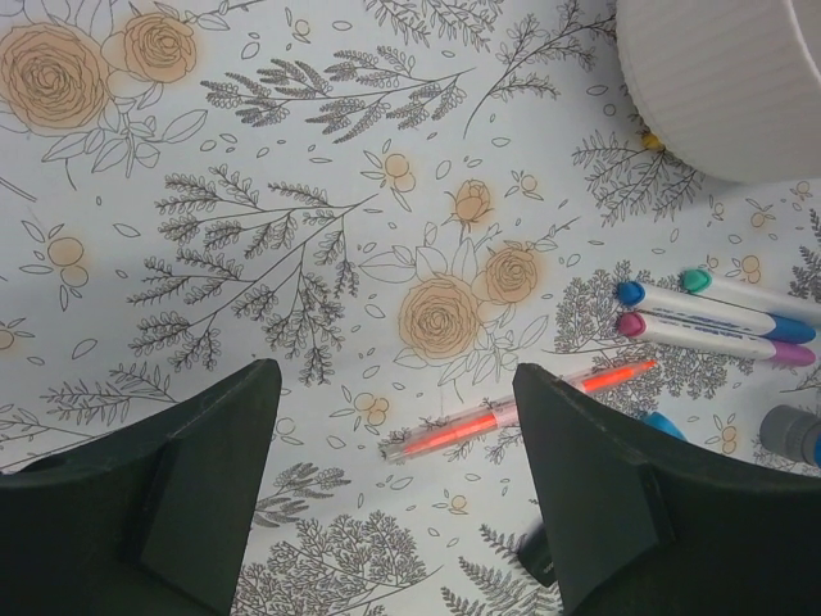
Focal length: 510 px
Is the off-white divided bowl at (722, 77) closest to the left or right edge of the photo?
right
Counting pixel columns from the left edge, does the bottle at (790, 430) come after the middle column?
yes
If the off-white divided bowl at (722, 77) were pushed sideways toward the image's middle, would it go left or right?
left
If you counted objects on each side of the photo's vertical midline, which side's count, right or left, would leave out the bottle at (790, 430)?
left
